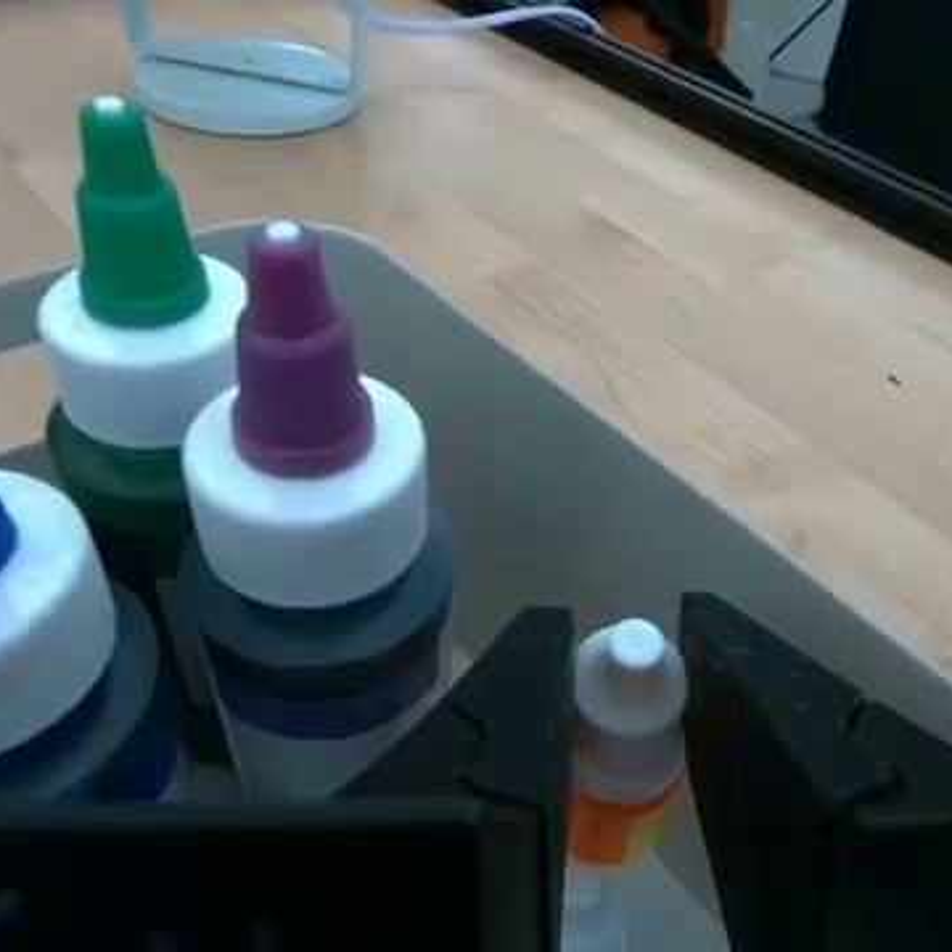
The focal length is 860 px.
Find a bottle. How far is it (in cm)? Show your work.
Pixel: (316, 567)
Endpoints: (198, 531), (425, 481)
Size in pixels = sqrt((425 - 198)^2 + (531 - 481)^2) = 232 px
Actual size ≈ 2.5 cm
Depth = focal length * actual size / size in pixels = 860 * 2.5 / 232 = 9.3 cm
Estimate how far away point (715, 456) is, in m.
0.26
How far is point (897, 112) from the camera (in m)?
2.34
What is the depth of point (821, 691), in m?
0.08
